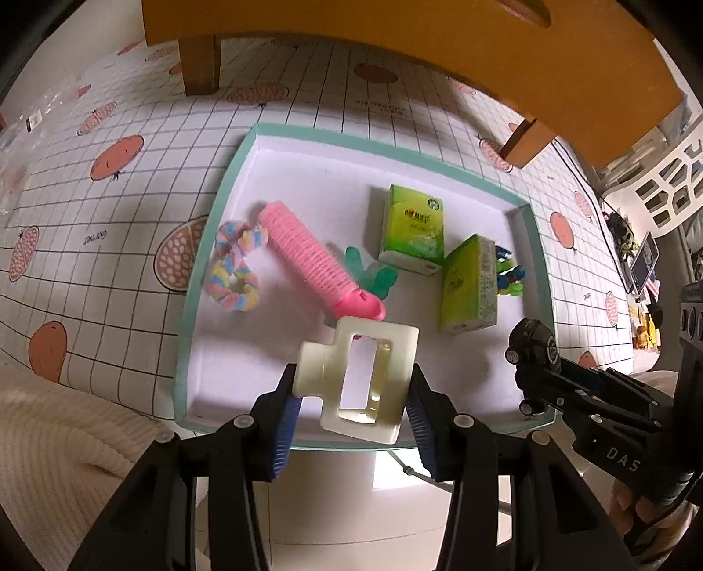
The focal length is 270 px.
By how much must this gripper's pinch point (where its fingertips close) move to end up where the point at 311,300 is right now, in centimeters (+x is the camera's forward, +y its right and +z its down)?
(6.0, -2.8, -3.5)

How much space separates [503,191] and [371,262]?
181 mm

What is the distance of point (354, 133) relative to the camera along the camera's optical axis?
0.252 metres

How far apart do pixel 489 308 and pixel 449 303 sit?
1.49 inches

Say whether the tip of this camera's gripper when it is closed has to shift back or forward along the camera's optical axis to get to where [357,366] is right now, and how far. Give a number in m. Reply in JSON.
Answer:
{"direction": "forward", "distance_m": 0.055}

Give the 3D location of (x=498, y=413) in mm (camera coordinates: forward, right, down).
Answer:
(203, 134, 102)

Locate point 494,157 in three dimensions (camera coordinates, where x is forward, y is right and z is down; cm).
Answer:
(31.1, 21.0, -21.1)

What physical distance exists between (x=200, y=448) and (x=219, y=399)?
4.13 inches

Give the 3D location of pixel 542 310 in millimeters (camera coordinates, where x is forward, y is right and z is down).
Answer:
(224, 195, 10)

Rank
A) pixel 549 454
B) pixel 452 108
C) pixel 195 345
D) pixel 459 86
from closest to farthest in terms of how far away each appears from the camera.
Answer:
pixel 549 454 < pixel 195 345 < pixel 452 108 < pixel 459 86

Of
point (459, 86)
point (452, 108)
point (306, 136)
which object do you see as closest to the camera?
point (306, 136)

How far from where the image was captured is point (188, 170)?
0.196 m

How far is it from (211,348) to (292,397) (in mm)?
102

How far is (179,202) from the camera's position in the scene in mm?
187

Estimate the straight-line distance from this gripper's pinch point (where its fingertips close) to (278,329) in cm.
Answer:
7.1

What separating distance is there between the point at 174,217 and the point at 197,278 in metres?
0.081

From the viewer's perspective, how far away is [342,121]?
0.254 meters

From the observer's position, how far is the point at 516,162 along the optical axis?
31.3cm

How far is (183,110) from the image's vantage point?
21.3 cm

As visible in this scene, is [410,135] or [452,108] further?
[452,108]

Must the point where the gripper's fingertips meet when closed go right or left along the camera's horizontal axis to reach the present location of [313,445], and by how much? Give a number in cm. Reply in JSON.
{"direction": "left", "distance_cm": 2.2}

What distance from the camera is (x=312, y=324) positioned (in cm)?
18.6

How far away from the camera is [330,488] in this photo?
1.489 ft

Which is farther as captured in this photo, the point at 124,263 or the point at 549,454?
the point at 124,263

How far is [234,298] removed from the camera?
16.1 centimetres

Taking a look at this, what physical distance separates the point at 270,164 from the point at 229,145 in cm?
5.5

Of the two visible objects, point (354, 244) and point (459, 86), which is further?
point (459, 86)
